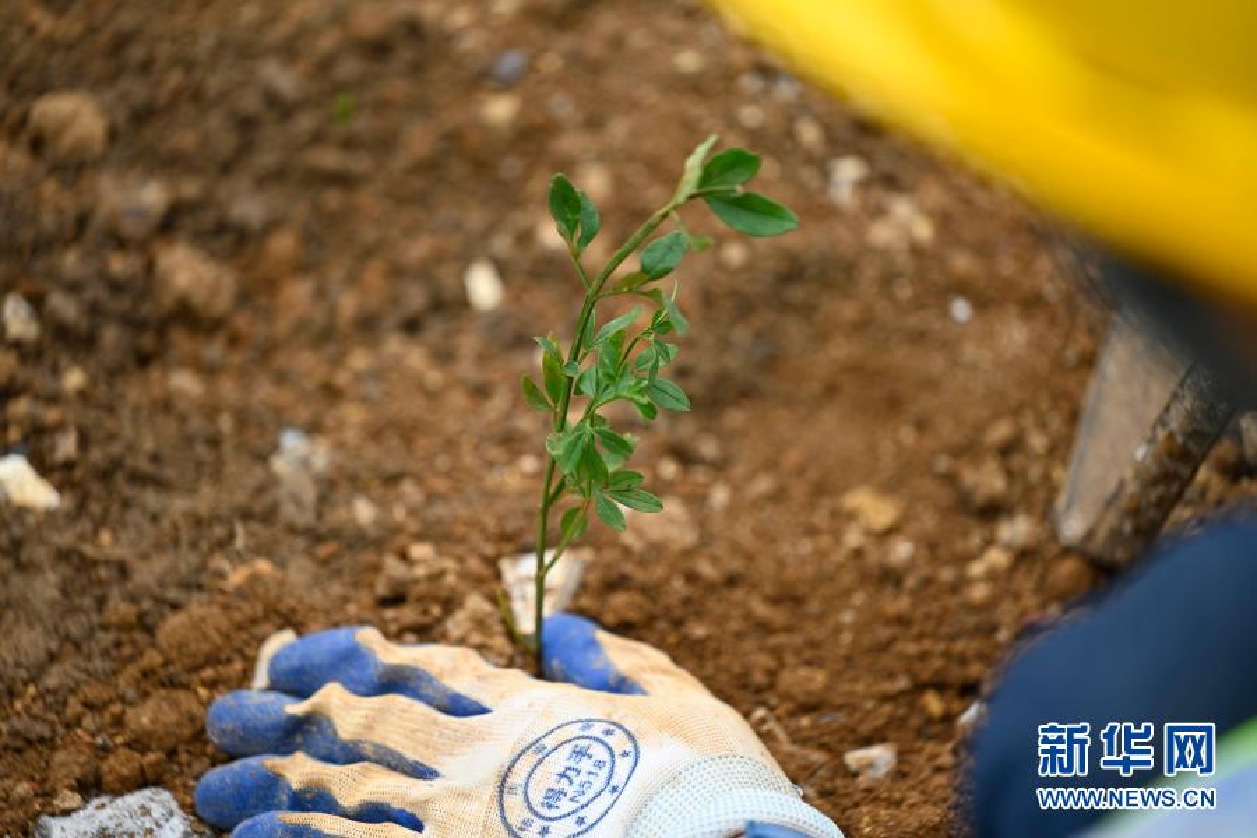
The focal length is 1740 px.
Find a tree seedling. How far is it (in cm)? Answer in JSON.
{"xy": [625, 355], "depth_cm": 60.4}
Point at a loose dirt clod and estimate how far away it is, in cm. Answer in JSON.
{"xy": [70, 126], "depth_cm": 91.2}
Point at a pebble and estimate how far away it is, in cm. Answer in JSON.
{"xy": [299, 474], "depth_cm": 85.1}
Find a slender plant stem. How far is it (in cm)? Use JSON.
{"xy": [566, 401], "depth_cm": 63.0}
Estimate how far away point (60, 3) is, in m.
0.95
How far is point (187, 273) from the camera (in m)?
0.89
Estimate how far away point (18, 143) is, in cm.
90.8
